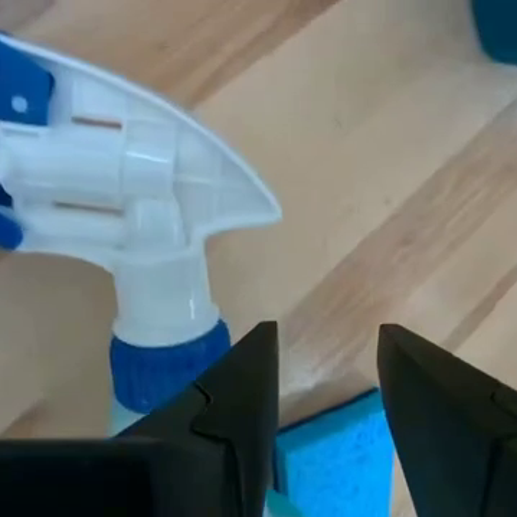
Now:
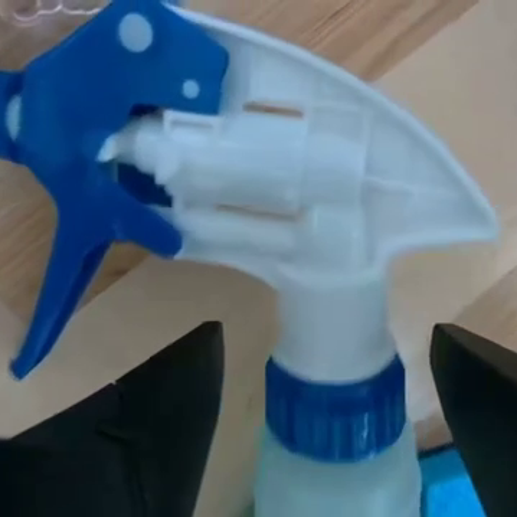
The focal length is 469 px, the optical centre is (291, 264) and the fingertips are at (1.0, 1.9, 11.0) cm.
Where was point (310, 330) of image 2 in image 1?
[145, 305]
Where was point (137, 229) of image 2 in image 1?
out of view
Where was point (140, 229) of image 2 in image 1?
out of view
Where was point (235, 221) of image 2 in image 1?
[71, 216]
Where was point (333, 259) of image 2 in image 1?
[156, 242]
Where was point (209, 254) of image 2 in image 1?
[50, 246]
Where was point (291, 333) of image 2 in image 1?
[127, 307]
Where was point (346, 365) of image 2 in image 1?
[176, 329]
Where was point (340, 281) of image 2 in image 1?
[163, 258]
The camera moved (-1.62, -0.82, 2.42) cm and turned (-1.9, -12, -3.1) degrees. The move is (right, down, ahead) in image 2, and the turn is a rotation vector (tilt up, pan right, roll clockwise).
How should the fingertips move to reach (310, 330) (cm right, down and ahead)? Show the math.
Same point in image 1: (145, 305)
Lens distortion: small
Corrected for the turn = (145, 305) rotated by (1.9, 12, 3.1) degrees = (246, 283)
Disparity in x = 246 - 310 = -64 px
Pixels from centre = 246 - 291 = -45 px
Depth = (focal length * move right - pixels from centre * move ahead) / disparity = (469 * (-1.62) - (-45) * 2.42) / (-64) = (-759.78 - (-108.9)) / (-64) = -650.88 / (-64) = 10.2 cm
Right of the camera = (x - centre x) * depth / focal length = (310 - 291) * 10.2 / 469 = 0.4 cm
Down from the camera = (y - centre y) * depth / focal length = (330 - 264) * 10.2 / 469 = 1.4 cm
Offset = (right, down, depth) - fingertips = (0.4, 1.4, 10.2) - (1.0, 1.9, 11.0) = (-0.6, -0.5, -0.8) cm
If I closed now, would that point be between the fingertips? yes
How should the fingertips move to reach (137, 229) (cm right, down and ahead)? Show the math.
Same point in image 1: out of view, so can't triangulate
Depth ~ 9.4 cm
Right of the camera = (x - centre x) * depth / focal length = (137 - 291) * 9.4 / 469 = -3.1 cm
Down from the camera = (y - centre y) * depth / focal length = (229 - 264) * 9.4 / 469 = -0.7 cm
Offset = (right, down, depth) - fingertips = (-3.1, -0.7, 9.4) - (1.0, 1.9, 11.0) = (-4.1, -2.6, -1.6) cm
If I closed now, would that point be between the fingertips? no
